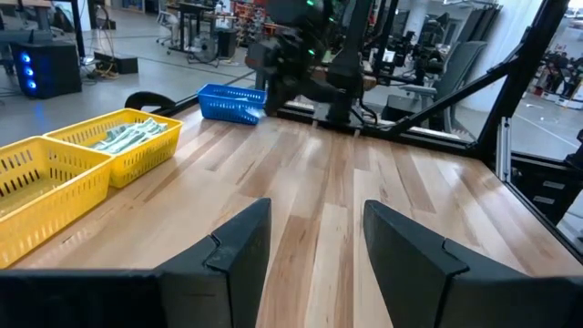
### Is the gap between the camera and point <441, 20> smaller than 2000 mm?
no

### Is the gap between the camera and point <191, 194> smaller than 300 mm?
no

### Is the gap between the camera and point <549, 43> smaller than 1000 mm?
yes

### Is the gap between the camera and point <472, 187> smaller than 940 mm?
yes

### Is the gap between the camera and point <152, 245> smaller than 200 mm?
no

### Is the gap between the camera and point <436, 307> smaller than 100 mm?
yes

